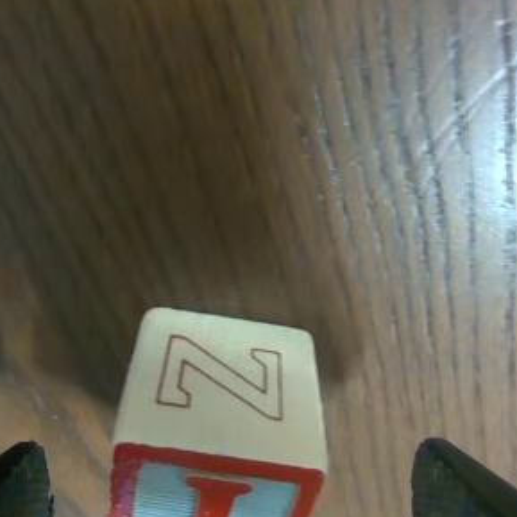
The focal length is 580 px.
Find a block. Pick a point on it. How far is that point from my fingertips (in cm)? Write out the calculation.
Where the fingertips would meet: at (222, 486), depth ≈ 9.5 cm
Block: at (219, 433), depth ≈ 7.9 cm
Forward = object depth − fingertip depth = 7.9 − 9.5 = -1.6 cm
Right of the fingertips ≈ 0.0 cm
Down from the fingertips ≈ -1.3 cm
Total distance = √(forward² + right² + down²) = √((-1.6)² + 0.0² + (-1.3)²) = 2.1 cm
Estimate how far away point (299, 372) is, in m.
0.092
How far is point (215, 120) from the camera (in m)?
0.083
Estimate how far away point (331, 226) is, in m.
0.091
